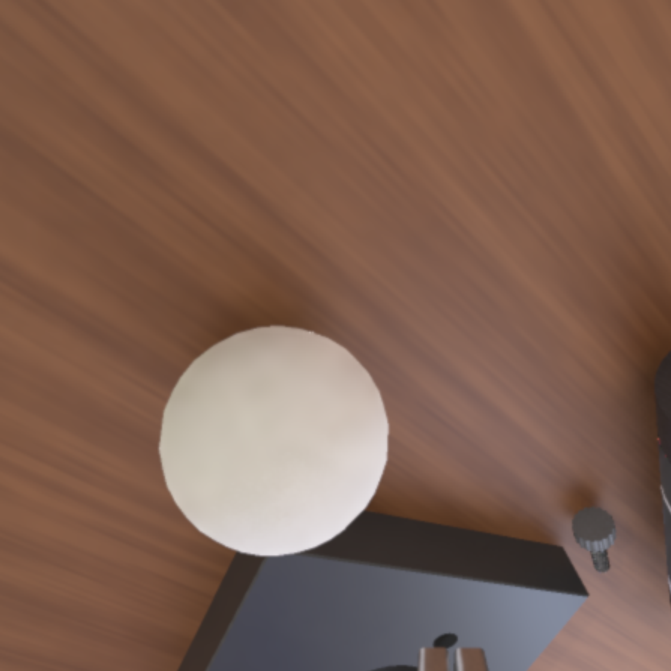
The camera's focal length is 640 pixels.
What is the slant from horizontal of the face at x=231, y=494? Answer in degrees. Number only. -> 25
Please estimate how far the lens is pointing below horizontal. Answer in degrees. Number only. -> 57
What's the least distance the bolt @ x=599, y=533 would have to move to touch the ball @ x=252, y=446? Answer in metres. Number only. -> 0.08
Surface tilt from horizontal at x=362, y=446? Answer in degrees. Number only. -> 50
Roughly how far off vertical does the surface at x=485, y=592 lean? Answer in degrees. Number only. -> 90
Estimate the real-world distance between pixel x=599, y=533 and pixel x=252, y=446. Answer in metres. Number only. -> 0.12
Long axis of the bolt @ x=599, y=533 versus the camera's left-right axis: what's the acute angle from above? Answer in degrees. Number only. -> 69
